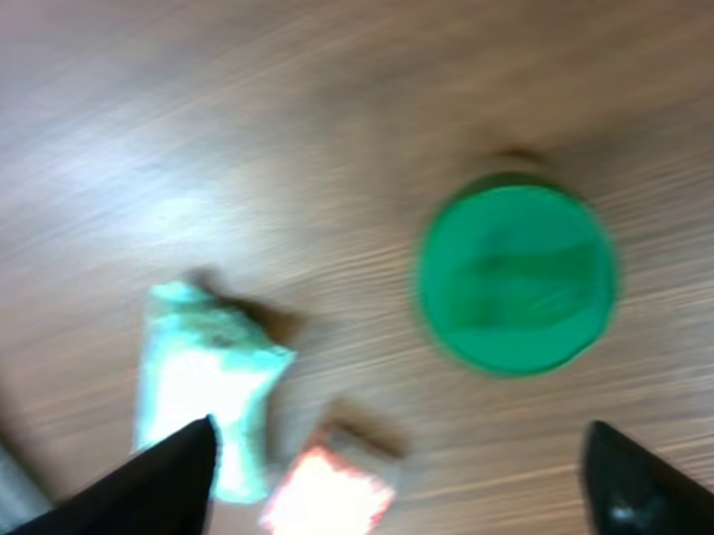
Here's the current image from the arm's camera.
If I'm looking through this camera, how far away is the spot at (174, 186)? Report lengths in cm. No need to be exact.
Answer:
27 cm
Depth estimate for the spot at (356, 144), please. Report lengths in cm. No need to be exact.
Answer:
23 cm
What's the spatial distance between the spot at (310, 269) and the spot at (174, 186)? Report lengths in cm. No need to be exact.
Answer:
8 cm
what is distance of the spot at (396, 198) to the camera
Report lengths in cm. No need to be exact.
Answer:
24 cm
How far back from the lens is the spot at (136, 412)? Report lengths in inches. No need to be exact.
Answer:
13 in
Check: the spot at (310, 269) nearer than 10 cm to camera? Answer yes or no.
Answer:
no
